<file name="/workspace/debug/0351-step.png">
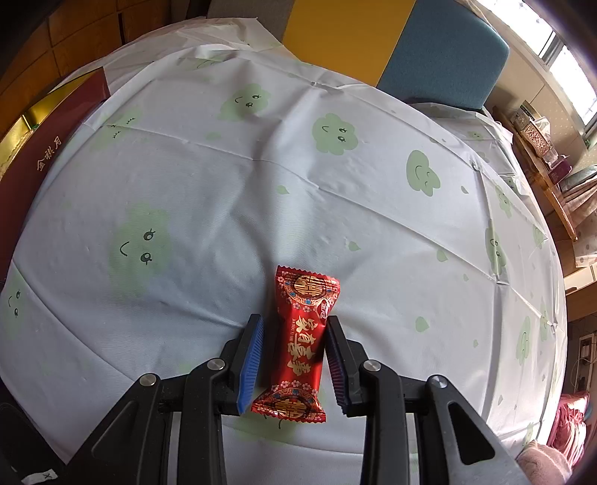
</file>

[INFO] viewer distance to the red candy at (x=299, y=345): 0.102 metres.
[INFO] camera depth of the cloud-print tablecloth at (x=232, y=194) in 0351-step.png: 0.143 metres.
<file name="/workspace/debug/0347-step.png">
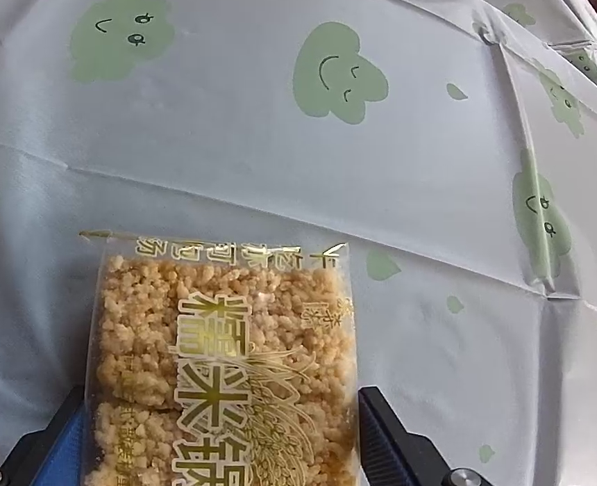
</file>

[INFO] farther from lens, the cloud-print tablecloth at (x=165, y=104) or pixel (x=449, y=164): Pixel (x=449, y=164).
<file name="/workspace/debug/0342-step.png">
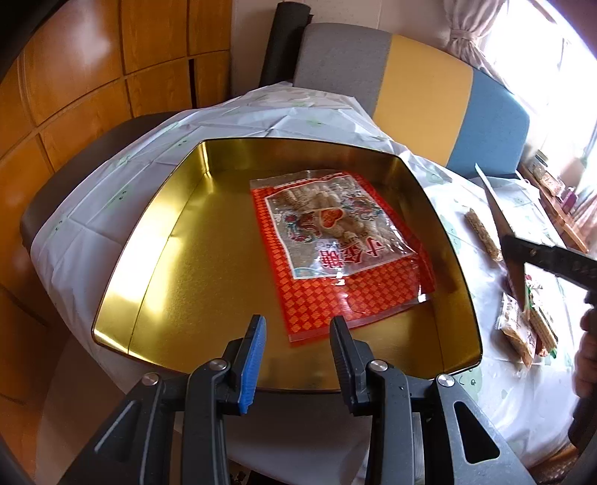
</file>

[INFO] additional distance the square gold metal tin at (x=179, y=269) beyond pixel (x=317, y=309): 0.036 metres.
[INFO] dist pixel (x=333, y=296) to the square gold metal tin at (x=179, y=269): 0.142 metres.
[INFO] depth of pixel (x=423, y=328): 0.173 metres.
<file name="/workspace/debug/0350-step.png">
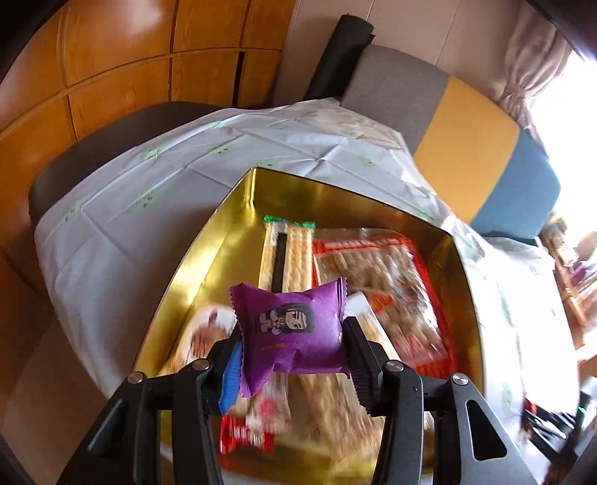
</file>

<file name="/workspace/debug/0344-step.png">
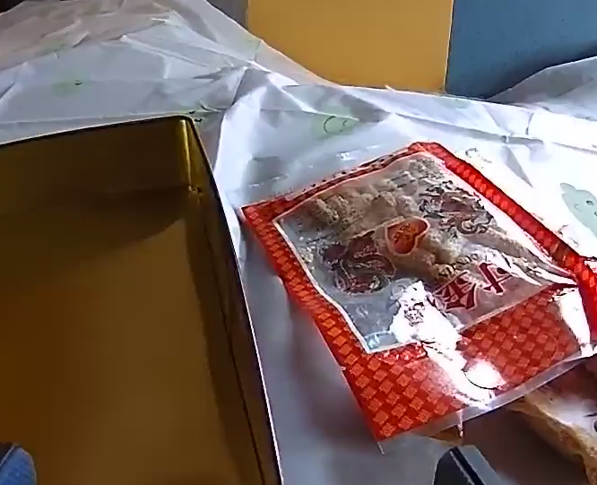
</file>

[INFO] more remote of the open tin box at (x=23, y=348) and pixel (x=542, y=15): Pixel (x=542, y=15).
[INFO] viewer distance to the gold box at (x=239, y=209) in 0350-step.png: 0.248 metres.
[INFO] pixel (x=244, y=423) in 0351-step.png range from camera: 0.095 metres.
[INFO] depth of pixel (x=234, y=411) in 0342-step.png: 0.060 metres.
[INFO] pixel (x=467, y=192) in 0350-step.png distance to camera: 0.722 metres.
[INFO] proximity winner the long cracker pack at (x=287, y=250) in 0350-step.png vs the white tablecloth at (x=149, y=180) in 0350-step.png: The long cracker pack.
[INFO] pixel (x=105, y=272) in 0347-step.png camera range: 0.100 metres.
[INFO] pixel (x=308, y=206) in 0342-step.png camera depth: 0.246 metres.
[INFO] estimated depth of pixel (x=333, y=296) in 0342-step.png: 0.169 metres.
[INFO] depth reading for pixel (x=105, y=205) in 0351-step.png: 0.121 metres.
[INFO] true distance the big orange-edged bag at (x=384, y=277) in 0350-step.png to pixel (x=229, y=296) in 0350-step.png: 0.152 metres.
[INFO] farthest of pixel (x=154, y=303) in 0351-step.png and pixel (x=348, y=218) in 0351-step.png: Pixel (x=348, y=218) in 0351-step.png.
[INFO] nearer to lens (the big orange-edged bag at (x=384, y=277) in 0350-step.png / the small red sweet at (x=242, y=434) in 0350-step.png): The small red sweet.
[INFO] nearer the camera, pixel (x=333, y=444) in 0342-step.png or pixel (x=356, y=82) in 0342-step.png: Pixel (x=333, y=444) in 0342-step.png.
